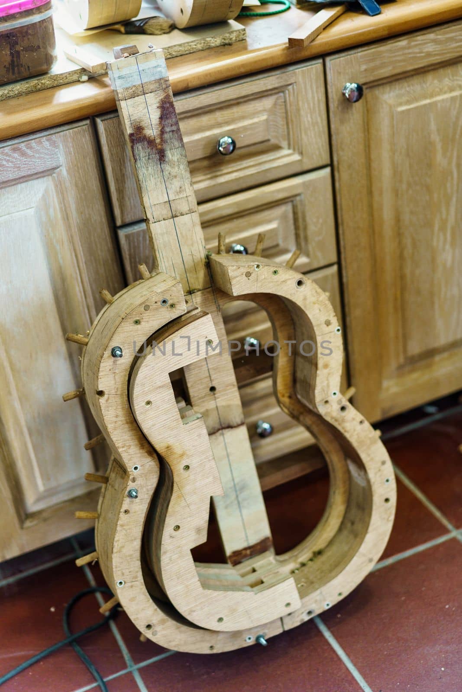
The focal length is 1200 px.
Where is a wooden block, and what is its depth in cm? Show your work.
Pixel: (315, 26)
Endpoints: (289, 46), (346, 5)
Size in pixels = √((346 - 289)² + (46 - 5)²) = 70 px
True size ≈ 11.6 cm
Depth = focal length · true size / size in pixels = 1200 · 11.6 / 70 = 198.9 cm
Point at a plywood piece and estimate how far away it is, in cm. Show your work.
Pixel: (168, 43)
Endpoints: (63, 51), (244, 33)
Size in pixels = √((244 - 63)² + (51 - 33)²) = 182 px
True size ≈ 30.5 cm
Depth = focal length · true size / size in pixels = 1200 · 30.5 / 182 = 201.1 cm
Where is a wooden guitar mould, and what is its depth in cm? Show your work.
Pixel: (213, 418)
Endpoints: (147, 52), (255, 642)
Size in pixels = √((255 - 147)² + (642 - 52)²) = 600 px
True size ≈ 96.5 cm
Depth = focal length · true size / size in pixels = 1200 · 96.5 / 600 = 193.0 cm
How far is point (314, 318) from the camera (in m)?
1.917
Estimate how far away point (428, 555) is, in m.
2.218
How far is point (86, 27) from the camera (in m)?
2.064
